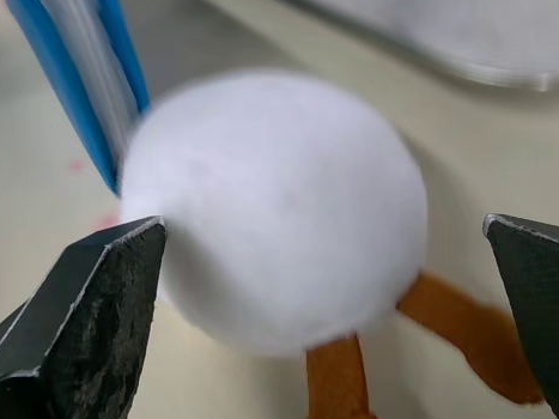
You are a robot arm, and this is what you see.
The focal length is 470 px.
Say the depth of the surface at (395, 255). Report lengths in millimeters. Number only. 98
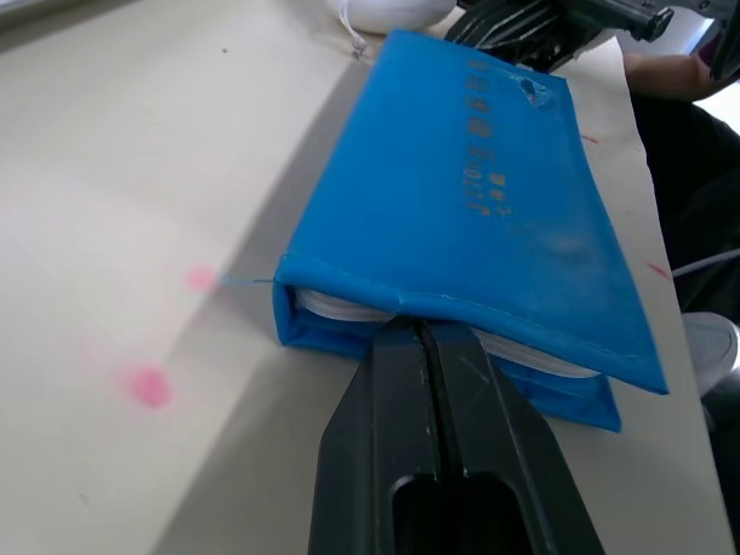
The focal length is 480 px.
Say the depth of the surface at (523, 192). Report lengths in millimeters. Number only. 132
